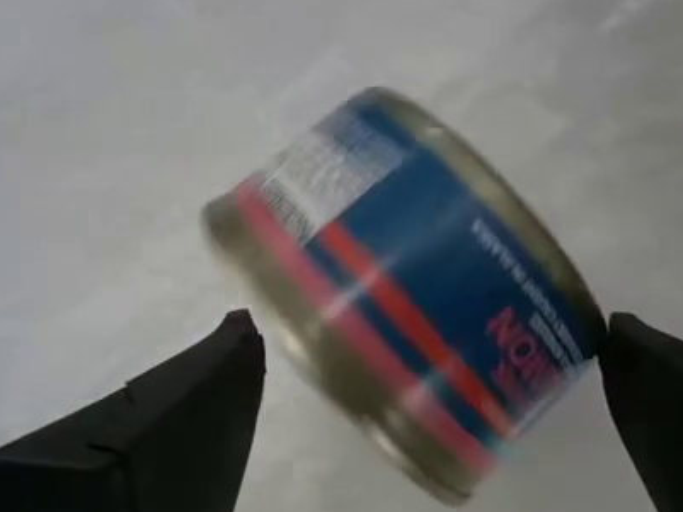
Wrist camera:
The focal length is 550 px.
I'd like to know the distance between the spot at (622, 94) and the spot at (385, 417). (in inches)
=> The distance of the spot at (622, 94) from the spot at (385, 417) is about 5.2 in.
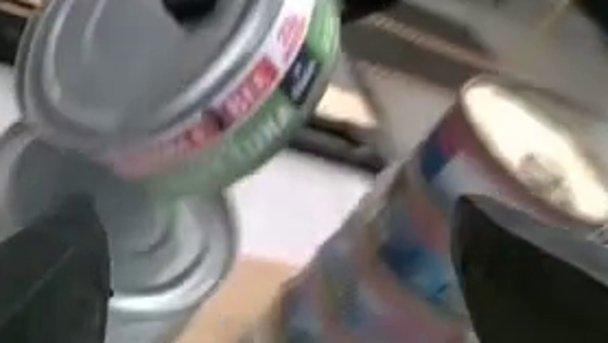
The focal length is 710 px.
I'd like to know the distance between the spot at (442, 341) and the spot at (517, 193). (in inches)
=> The distance of the spot at (442, 341) from the spot at (517, 193) is about 3.7 in.
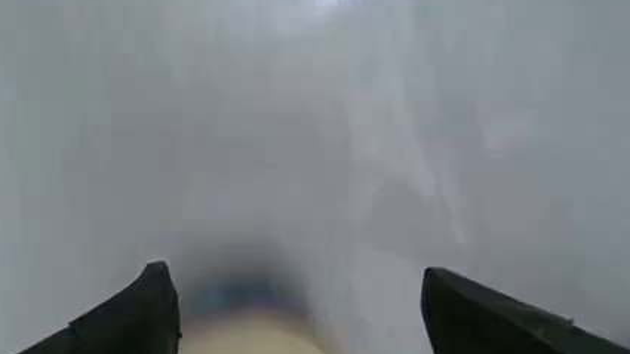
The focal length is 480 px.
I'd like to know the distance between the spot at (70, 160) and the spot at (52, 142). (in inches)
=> The distance of the spot at (70, 160) from the spot at (52, 142) is about 0.4 in.
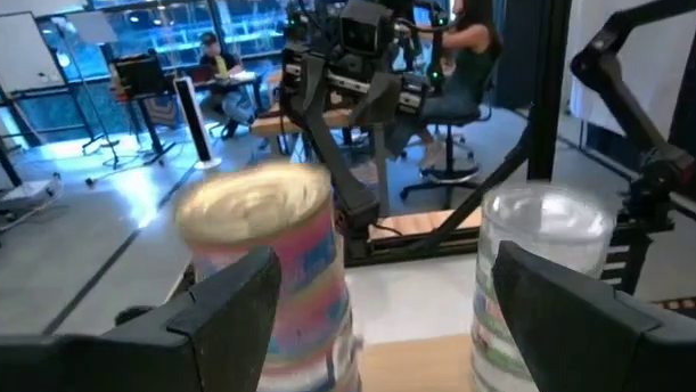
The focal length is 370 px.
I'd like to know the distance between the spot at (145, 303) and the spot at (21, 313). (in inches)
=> The distance of the spot at (145, 303) from the spot at (21, 313) is about 31.1 in.
